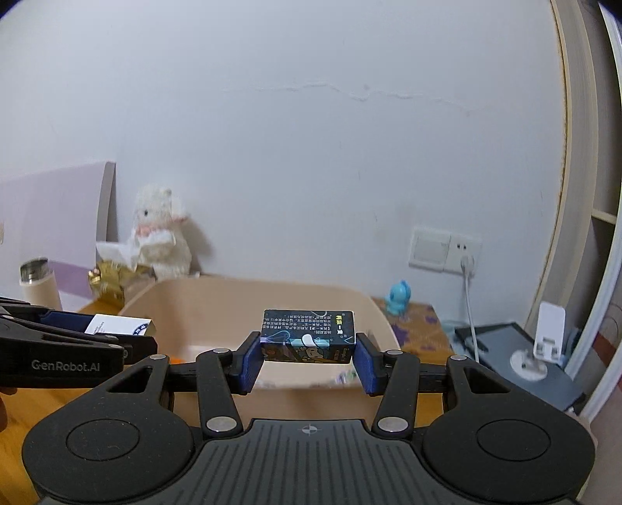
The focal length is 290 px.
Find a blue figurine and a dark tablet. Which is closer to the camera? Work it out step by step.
Blue figurine: at (397, 301), depth ≈ 55.6 cm
Dark tablet: at (516, 347), depth ≈ 50.3 cm
Depths: 50.3 < 55.6
Closer to the camera: dark tablet
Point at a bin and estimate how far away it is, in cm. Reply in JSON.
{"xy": [202, 303], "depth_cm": 37.3}
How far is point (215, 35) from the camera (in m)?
0.465
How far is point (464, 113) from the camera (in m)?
0.470
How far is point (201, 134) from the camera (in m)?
0.558
